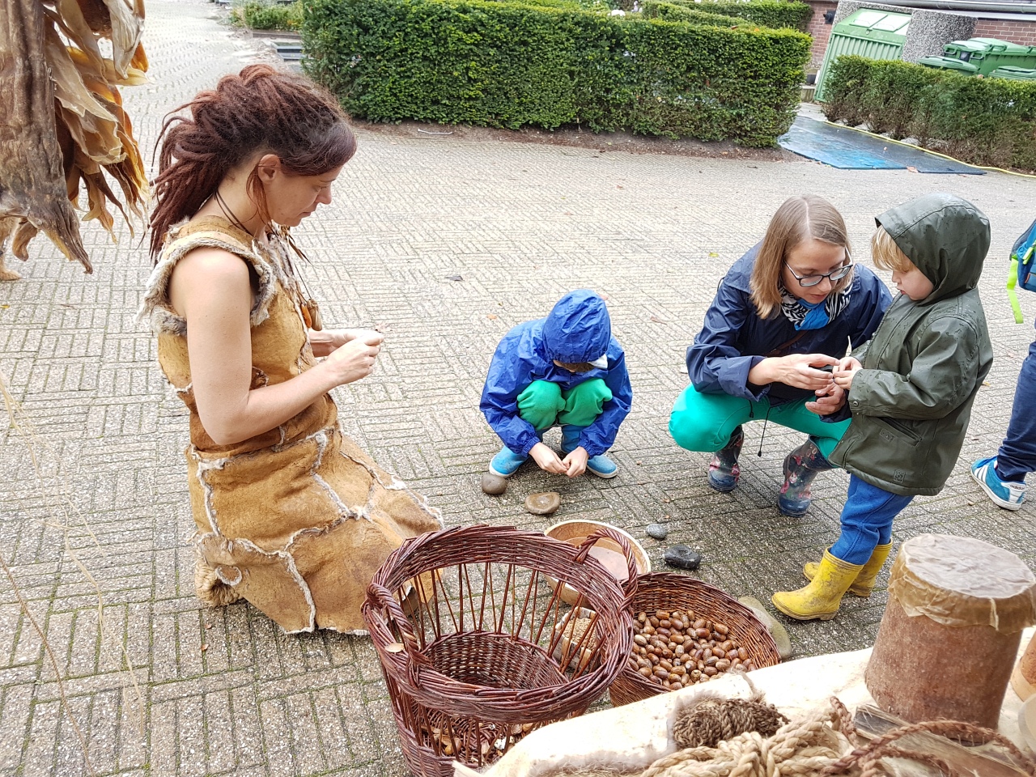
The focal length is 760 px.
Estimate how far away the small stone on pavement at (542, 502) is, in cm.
341.4
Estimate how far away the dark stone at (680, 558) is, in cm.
320.3
